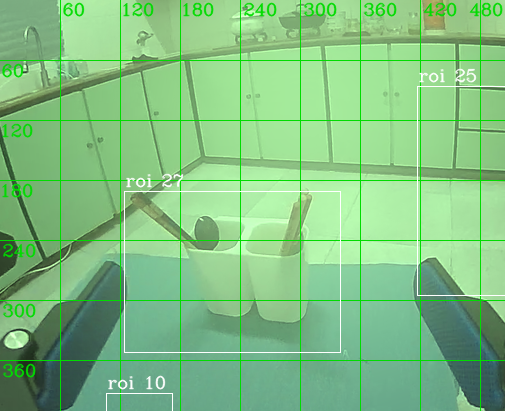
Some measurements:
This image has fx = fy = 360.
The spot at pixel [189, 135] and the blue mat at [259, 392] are seven feet apart.
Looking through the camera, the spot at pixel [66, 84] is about five feet away.
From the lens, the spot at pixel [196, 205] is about six feet away.
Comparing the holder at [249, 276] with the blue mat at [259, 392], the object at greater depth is the holder.
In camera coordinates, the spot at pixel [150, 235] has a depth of six feet.
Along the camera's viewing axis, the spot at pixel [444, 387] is one foot out.
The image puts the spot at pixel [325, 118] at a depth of six feet.
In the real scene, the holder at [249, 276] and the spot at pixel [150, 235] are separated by four feet, point to point.
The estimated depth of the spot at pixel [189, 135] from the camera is eight feet.
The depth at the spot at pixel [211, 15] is eight feet.
